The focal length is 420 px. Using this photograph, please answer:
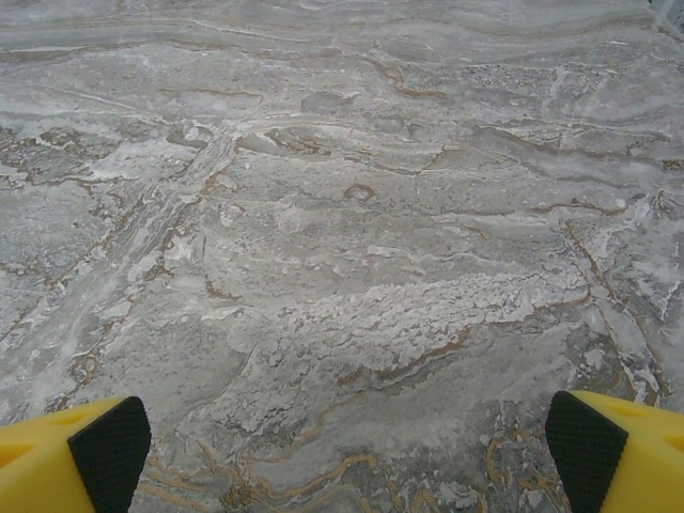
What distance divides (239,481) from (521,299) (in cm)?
12.3

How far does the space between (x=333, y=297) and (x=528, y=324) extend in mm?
77

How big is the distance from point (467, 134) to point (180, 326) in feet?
0.577

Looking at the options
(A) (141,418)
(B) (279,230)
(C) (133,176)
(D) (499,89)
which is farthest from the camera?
(D) (499,89)

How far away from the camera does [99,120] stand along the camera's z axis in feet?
0.801

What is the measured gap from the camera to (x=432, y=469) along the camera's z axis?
13.3 cm

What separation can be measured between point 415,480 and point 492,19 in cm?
31.5

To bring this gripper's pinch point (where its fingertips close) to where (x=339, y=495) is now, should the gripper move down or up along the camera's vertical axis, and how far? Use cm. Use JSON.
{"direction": "down", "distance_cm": 3.9}

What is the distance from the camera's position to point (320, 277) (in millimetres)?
177

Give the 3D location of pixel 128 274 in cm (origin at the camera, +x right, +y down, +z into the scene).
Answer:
(-9.3, 0.7, 18.0)

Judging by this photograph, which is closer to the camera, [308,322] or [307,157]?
[308,322]

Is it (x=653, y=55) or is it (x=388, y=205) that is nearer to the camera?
(x=388, y=205)

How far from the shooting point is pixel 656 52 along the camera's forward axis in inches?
10.82

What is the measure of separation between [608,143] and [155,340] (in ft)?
0.797

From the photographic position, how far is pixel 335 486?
13.1 centimetres

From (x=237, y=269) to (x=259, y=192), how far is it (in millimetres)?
46

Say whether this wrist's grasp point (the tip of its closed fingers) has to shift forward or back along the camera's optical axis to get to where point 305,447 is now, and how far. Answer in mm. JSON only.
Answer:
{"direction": "forward", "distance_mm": 44}

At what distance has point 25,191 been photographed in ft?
0.691

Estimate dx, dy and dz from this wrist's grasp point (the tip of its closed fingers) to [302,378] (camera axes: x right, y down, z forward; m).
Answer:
(-0.016, 0.009, 0.058)

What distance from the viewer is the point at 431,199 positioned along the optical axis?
0.661 ft

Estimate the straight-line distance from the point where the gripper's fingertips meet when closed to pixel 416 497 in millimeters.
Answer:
57

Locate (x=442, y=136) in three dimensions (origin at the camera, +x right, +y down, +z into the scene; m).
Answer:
(0.055, -0.066, 0.229)

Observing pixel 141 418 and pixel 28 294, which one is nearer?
pixel 141 418

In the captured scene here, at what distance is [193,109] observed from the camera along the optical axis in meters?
0.248

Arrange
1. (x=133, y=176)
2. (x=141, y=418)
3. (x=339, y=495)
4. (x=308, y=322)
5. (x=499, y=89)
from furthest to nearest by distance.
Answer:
(x=499, y=89) > (x=133, y=176) > (x=308, y=322) > (x=339, y=495) > (x=141, y=418)

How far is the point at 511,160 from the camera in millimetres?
216

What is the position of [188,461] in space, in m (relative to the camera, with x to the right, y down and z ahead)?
(-0.051, 0.067, 0.136)
